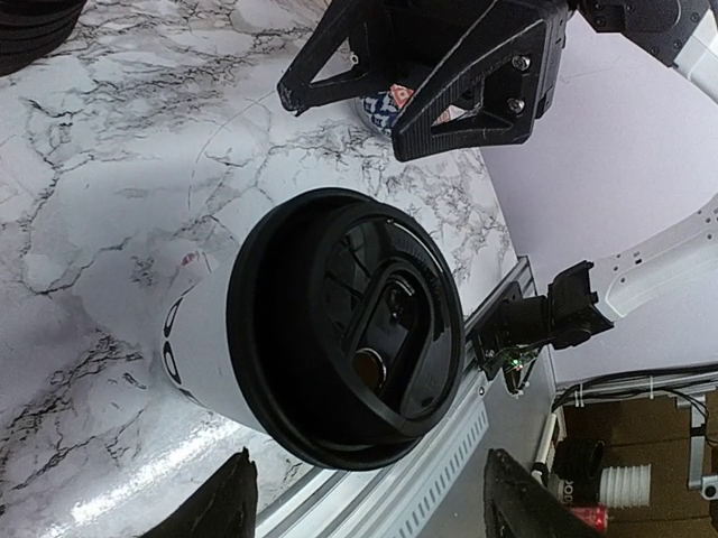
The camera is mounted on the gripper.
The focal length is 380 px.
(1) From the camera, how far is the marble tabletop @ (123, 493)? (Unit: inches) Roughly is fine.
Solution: 5 inches
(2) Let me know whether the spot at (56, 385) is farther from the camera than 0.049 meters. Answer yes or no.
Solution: yes
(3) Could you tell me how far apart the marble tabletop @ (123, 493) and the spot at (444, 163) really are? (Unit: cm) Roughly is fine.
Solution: 45 centimeters
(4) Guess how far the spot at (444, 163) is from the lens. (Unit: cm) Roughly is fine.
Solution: 45 centimeters
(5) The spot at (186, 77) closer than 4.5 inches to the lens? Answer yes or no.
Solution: no
